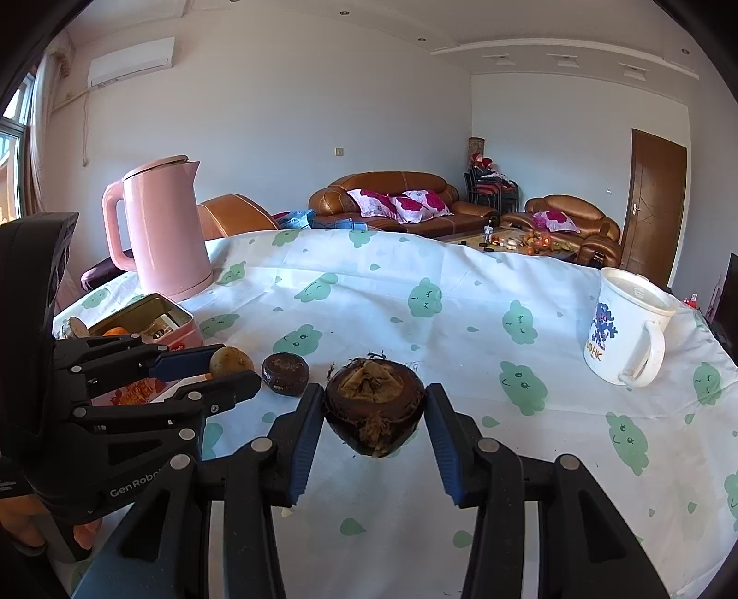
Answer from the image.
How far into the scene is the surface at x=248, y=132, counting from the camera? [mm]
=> 1958mm from the camera.
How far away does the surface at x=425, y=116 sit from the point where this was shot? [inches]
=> Roughly 120.2in.
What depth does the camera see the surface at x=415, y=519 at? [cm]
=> It's about 12.8cm away.
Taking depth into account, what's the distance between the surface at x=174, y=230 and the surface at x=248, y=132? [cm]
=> I'd say 236.1cm.
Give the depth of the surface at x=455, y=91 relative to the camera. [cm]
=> Approximately 316.9cm.
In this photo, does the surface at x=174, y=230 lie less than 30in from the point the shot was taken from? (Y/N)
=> Y
